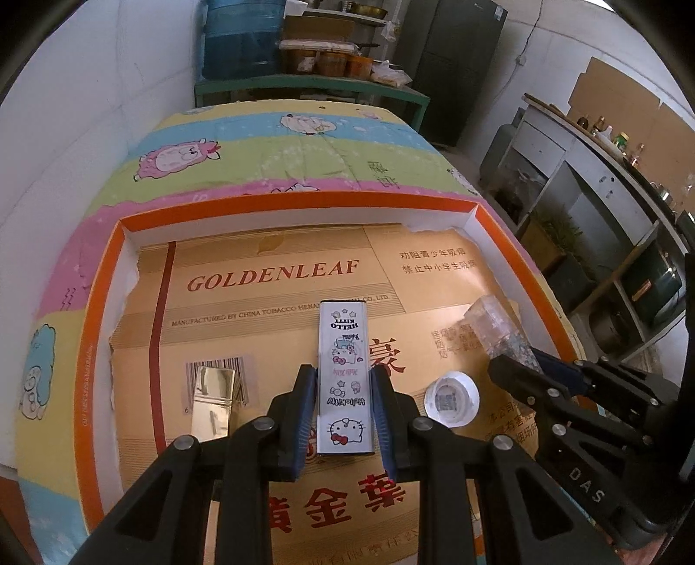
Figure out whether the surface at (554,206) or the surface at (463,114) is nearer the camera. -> the surface at (554,206)
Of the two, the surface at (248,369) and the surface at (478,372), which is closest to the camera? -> the surface at (248,369)
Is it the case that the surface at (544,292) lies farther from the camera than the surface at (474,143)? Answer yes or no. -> no
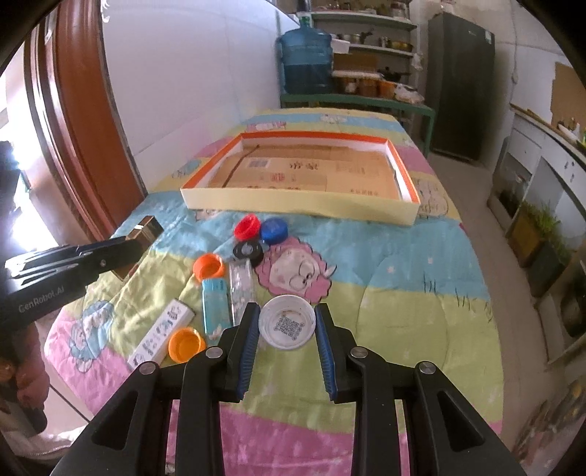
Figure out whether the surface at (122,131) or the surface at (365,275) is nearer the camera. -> the surface at (365,275)
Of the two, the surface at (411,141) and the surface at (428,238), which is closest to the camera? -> the surface at (428,238)
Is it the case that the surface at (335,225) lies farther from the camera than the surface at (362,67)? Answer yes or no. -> no
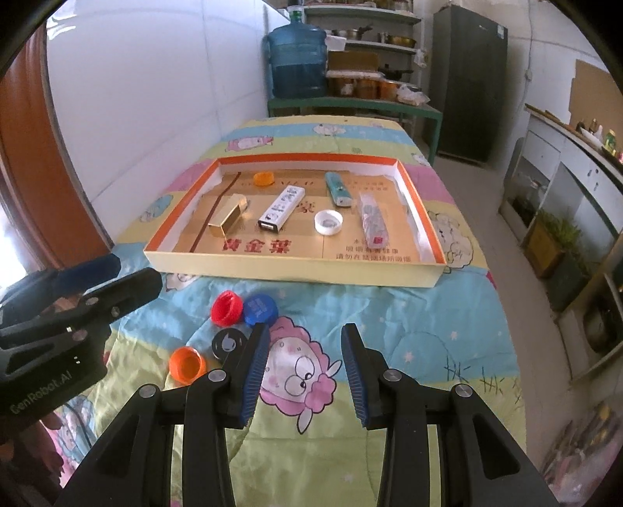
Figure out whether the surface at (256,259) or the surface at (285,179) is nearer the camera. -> the surface at (256,259)
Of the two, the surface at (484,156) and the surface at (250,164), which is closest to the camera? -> the surface at (250,164)
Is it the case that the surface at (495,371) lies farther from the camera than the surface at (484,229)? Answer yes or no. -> no
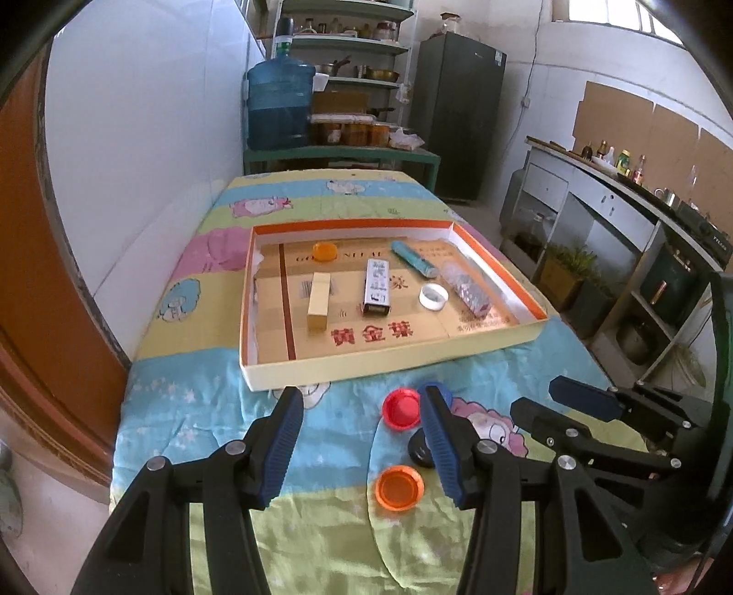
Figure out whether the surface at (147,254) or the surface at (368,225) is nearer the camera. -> the surface at (147,254)
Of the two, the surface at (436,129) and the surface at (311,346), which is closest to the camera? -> the surface at (311,346)
